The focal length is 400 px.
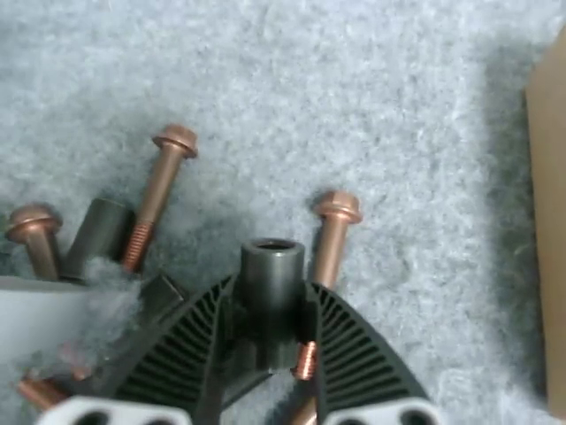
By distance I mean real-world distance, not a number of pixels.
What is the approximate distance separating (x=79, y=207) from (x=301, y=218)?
9.6cm

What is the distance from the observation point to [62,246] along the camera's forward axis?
0.168 metres

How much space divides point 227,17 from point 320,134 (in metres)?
0.086

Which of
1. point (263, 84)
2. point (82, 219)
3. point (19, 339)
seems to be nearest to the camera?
point (19, 339)

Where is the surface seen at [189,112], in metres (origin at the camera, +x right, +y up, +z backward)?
(-0.050, 0.048, -0.191)

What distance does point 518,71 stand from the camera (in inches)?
7.75

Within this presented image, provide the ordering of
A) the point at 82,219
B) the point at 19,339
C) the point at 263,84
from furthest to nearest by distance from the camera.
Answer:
the point at 263,84, the point at 82,219, the point at 19,339

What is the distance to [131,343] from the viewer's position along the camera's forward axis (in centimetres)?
14.1

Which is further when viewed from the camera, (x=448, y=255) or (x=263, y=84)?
(x=263, y=84)

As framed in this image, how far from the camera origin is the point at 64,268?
0.496 feet

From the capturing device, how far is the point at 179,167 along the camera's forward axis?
0.180 m

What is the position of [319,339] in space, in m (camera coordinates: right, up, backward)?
(0.006, -0.031, -0.098)

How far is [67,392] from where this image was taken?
0.148 m

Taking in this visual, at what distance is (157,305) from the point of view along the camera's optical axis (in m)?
0.146

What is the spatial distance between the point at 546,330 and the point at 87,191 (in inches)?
7.59

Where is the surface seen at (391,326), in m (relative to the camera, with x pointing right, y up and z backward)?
(0.037, -0.043, -0.154)

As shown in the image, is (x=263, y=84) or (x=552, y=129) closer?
(x=552, y=129)

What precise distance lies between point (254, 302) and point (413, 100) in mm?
131

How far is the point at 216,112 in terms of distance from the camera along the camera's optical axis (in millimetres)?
190

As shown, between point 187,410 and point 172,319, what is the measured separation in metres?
0.027

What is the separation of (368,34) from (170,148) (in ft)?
0.384

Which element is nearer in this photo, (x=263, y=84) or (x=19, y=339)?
(x=19, y=339)

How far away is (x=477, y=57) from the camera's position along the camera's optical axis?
0.658ft
